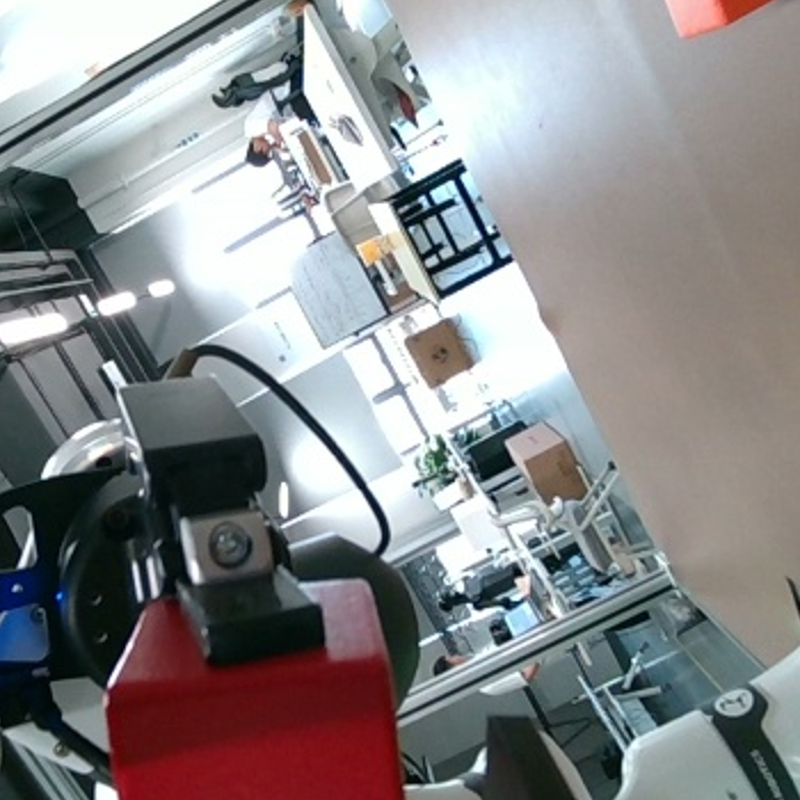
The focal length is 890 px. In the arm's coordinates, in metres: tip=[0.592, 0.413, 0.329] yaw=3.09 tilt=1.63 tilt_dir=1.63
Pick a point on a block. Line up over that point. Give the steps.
Block: at (259, 778)
Spot straight below the gripper: (382, 661)
Gap right in the image ≈ 0.003 m
Gap up in the image ≈ 0.011 m, ignoring height (the point only appears below the landing spot because of the viewpoint)
Image right, in the arm's axes = (cos(yaw), sin(yaw)) = (cos(3.09), sin(3.09)) = (-0.999, 0.052)
Image up, in the arm's axes = (-sin(yaw), cos(yaw)) = (-0.052, -0.999)
Move = gap right × image right + gap up × image up = 0.003 × (-0.999, 0.052) + 0.011 × (-0.052, -0.999) = (-0.004, -0.011) m
Goal = tip + move = (0.592, 0.413) + (-0.004, -0.011) = (0.588, 0.402) m
Distance to move = √((-0.004)² + (-0.011)²) = 0.012 m
Already lined up (within 0.02 m)? 0.012 < 0.02, so yes
